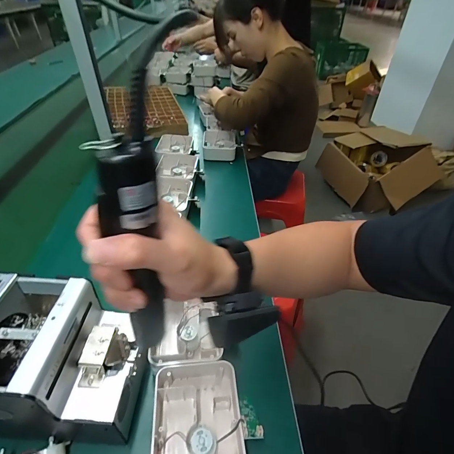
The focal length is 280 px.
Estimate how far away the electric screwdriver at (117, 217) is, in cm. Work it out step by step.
Edges: (113, 135), (162, 339)
True span across the line of sight ≈ 17.5 cm
Span in the image = √((162 − 113)² + (339 − 135)²) = 210 px
Distance from the camera = focal length × true span ÷ span in the image = 280 × 17.5 ÷ 210 = 23.3 cm
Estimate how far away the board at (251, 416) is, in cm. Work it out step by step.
Edges: (247, 397), (253, 440)
True span across the line of sight ≈ 5.1 cm
Span in the image = √((253 − 247)² + (440 − 397)²) = 43 px
Distance from the camera = focal length × true span ÷ span in the image = 280 × 5.1 ÷ 43 = 33.2 cm
